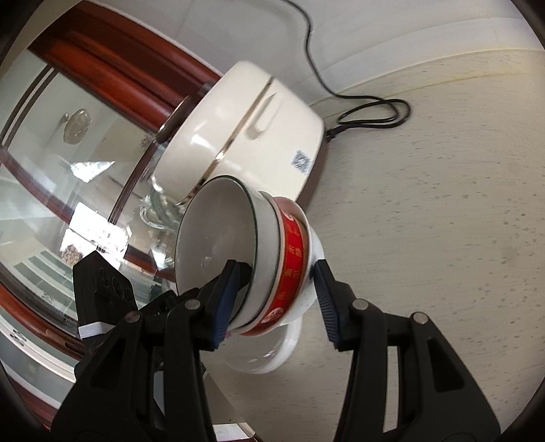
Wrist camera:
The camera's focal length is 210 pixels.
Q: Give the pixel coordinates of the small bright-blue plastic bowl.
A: No small bright-blue plastic bowl in this image.
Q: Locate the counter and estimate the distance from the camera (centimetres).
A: (442, 221), 15.4 cm
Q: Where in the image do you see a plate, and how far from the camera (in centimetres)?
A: (272, 350), 19.6 cm
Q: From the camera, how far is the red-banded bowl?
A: 11.3 cm.
